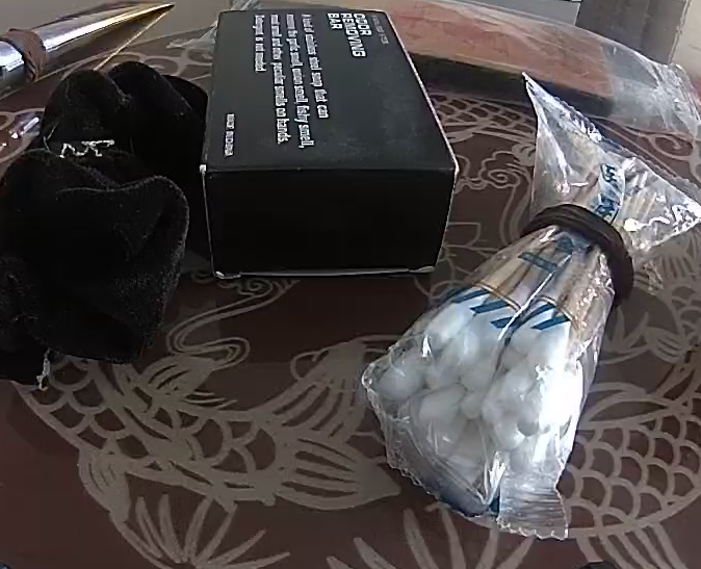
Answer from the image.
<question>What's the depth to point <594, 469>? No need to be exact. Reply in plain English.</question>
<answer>Roughly 14 cm from the viewpoint.</answer>
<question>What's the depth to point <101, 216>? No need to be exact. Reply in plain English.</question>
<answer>12 cm, roughly.</answer>
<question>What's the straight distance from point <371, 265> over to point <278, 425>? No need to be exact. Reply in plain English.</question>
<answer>Best guess: 5 cm.</answer>
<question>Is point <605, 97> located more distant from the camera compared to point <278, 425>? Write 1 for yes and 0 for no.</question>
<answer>1</answer>
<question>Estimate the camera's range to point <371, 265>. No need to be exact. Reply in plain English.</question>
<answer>Depth: 17 cm.</answer>
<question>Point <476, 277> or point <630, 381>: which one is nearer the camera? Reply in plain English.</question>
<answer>Should be point <476, 277>.</answer>
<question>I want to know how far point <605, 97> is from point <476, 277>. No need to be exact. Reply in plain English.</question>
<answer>Approximately 16 cm.</answer>
